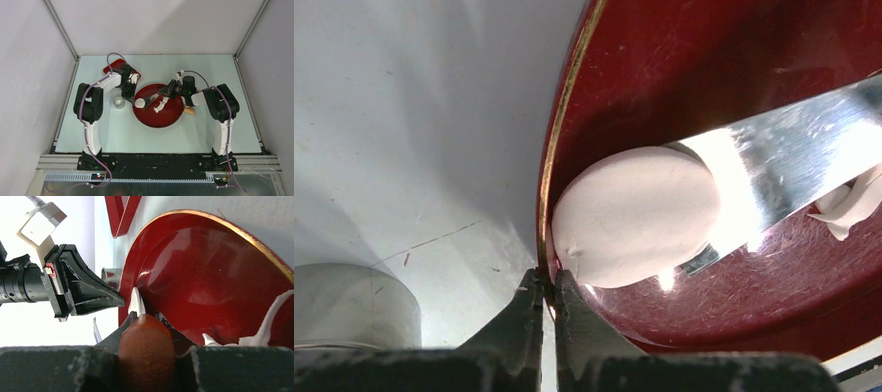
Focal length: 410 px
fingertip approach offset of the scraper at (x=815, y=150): 1.2 in
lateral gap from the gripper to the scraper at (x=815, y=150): 3.6 in to the right
